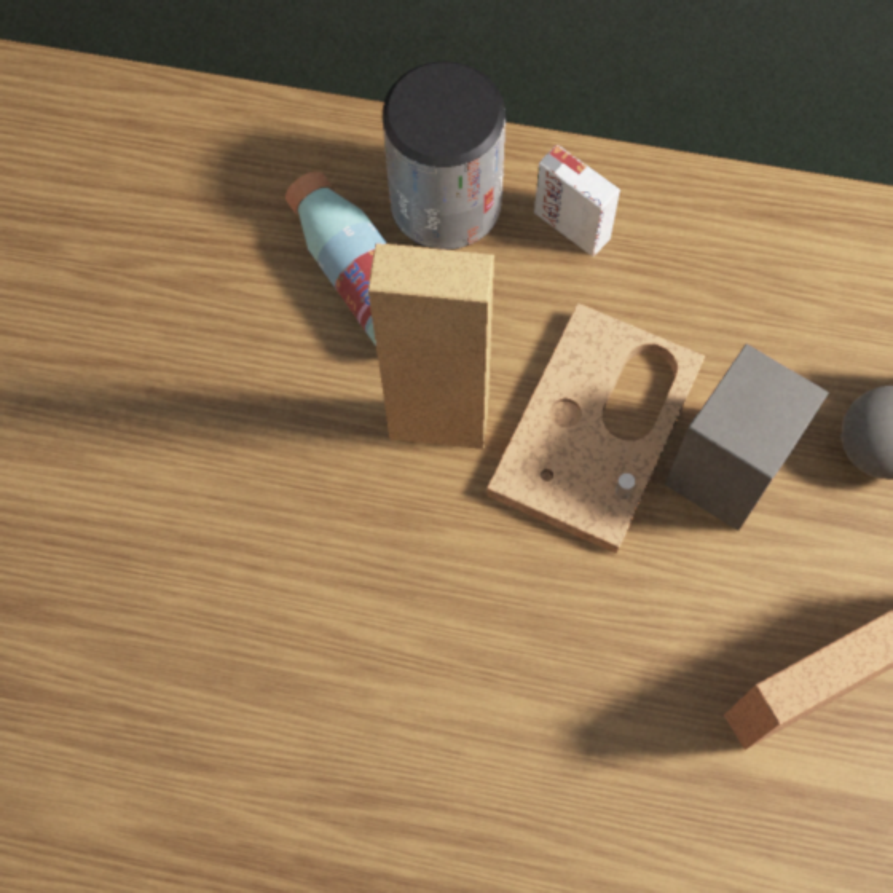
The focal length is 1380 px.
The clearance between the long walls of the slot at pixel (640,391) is 3.3 centimeters.
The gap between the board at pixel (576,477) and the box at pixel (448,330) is 1.5 centimeters.
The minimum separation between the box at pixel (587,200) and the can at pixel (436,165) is 2.2 centimeters.
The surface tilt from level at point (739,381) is 0 deg.
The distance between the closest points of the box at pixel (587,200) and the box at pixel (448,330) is 13.0 centimeters.
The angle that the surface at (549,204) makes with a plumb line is 0 deg.
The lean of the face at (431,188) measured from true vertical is 0 deg.
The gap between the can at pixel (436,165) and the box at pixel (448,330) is 10.8 centimeters.
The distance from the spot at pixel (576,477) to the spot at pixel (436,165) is 20.5 centimeters.
